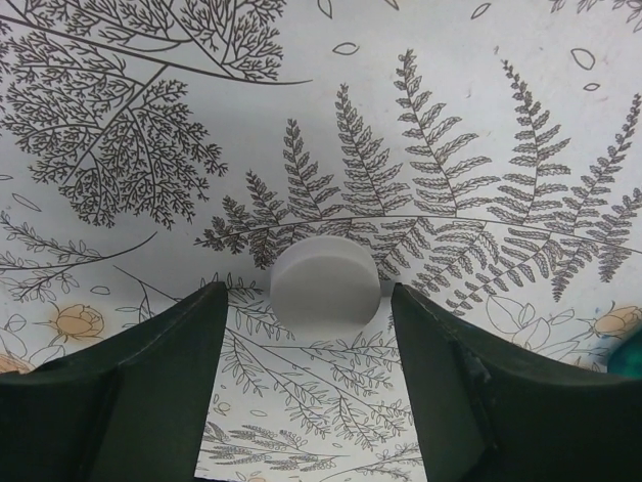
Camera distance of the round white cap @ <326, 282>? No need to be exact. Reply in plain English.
Maybe 137 millimeters.
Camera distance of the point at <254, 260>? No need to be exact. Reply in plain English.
Maybe 143 millimeters.
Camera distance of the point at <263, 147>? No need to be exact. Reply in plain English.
Maybe 123 millimeters.
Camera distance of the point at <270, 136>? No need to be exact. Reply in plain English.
Maybe 121 millimeters.
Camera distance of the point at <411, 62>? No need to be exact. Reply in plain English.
Maybe 112 millimeters.
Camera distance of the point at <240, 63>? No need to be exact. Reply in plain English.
Maybe 110 millimeters.
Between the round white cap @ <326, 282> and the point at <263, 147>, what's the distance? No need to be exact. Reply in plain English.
roughly 49 millimeters
